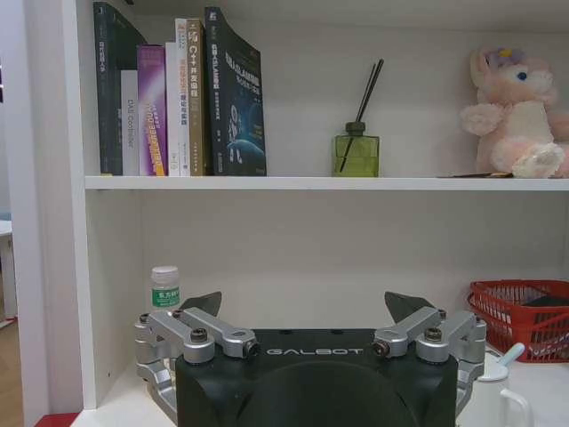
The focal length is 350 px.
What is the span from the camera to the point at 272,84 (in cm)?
72.4

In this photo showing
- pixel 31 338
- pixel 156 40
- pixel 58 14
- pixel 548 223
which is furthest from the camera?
pixel 548 223

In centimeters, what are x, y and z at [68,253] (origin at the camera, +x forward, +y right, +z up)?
(73.4, -45.7, -7.4)

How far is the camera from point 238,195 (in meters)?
0.745

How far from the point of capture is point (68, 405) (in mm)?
761

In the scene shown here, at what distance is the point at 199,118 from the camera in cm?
52.8

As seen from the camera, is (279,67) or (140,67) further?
(279,67)

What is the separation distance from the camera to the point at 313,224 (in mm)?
763

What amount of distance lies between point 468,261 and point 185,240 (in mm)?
637

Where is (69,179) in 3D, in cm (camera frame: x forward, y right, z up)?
(72.1, -44.8, 8.2)

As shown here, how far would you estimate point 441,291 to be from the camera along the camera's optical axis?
0.803 meters

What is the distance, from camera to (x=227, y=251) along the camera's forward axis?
75.4 cm

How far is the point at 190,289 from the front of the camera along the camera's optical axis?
0.756 meters

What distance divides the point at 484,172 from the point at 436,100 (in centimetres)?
18.9

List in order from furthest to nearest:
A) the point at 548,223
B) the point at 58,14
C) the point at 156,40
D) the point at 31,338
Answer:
the point at 548,223
the point at 31,338
the point at 156,40
the point at 58,14

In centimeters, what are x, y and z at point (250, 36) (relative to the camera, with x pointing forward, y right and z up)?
(70.9, -7.2, 37.3)

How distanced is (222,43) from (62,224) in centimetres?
50.0

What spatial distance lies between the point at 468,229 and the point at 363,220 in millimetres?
249

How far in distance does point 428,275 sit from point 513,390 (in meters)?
0.347

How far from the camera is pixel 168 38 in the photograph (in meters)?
0.693

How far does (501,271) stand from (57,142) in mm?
1016

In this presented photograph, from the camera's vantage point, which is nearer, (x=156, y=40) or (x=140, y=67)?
(x=140, y=67)

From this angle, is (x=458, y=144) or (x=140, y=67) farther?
(x=458, y=144)
